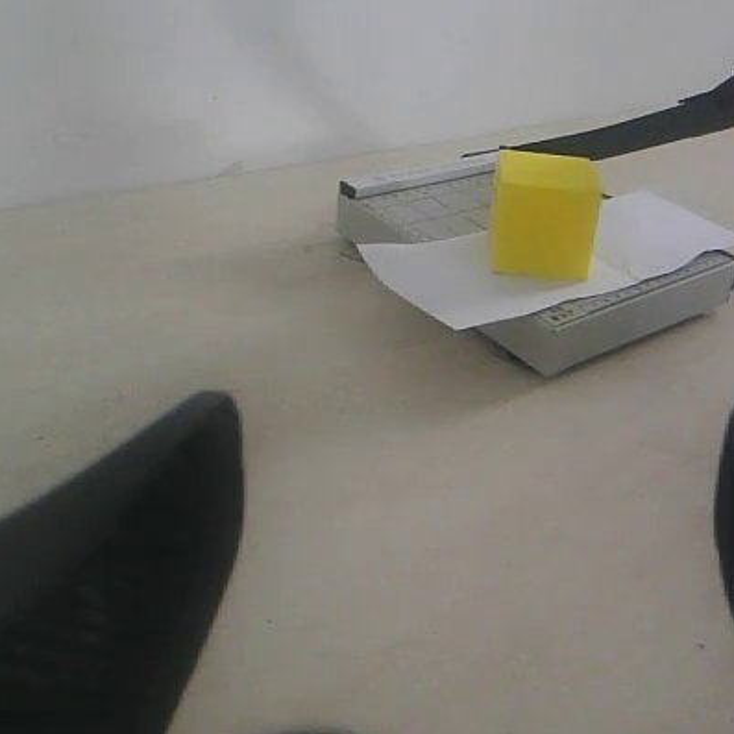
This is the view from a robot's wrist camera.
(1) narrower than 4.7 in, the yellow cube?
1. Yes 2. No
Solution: 1. Yes
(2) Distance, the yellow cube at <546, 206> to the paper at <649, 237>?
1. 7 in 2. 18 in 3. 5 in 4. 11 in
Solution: 3. 5 in
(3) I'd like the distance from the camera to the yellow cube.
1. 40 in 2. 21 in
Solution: 2. 21 in
